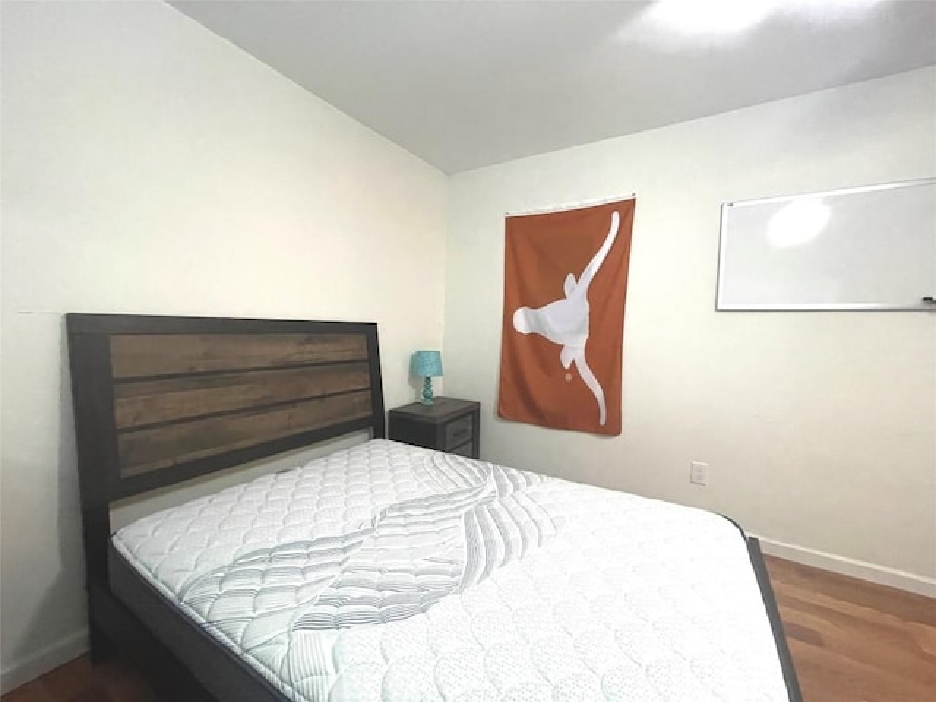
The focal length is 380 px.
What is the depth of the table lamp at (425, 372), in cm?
269.9
